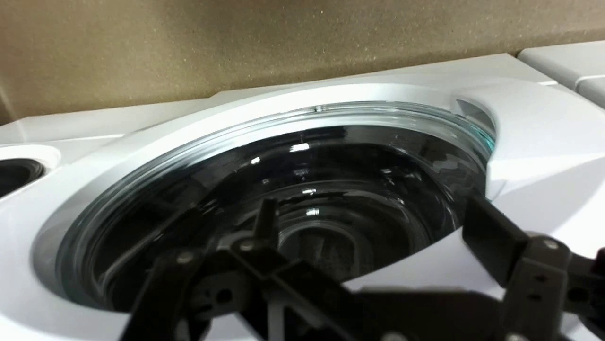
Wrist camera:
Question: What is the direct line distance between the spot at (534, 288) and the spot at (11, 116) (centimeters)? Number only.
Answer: 149.0

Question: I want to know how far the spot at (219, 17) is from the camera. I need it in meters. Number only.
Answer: 0.847

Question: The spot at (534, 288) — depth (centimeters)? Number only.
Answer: 8.9

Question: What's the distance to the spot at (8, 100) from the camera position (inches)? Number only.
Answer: 44.7

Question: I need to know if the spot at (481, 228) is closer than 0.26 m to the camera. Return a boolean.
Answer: True

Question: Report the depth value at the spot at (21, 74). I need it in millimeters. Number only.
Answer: 1081

